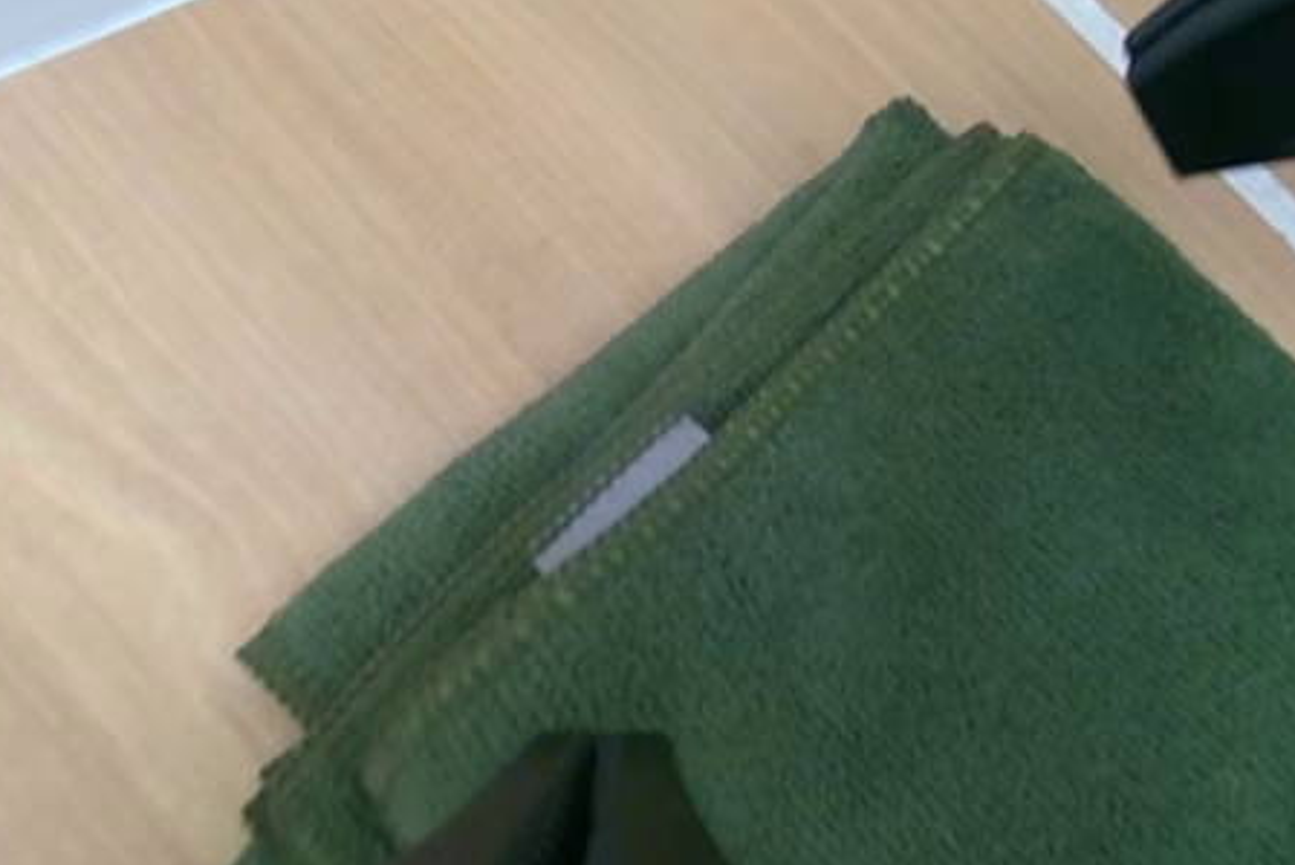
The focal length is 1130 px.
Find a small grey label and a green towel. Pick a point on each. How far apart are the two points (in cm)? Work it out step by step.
Small grey label: pixel (686, 432), depth ≈ 16.6 cm
Green towel: pixel (1091, 692), depth ≈ 16.5 cm
Gap across the image ≈ 7.1 cm
Depth gap = 16.6 − 16.5 = 0.1 cm
Distance = √(gap across the image² + depth gap²) = √(7.1² + 0.1²) = 7.1 cm
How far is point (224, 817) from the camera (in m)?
0.157
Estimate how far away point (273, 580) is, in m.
0.170
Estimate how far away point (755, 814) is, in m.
0.148
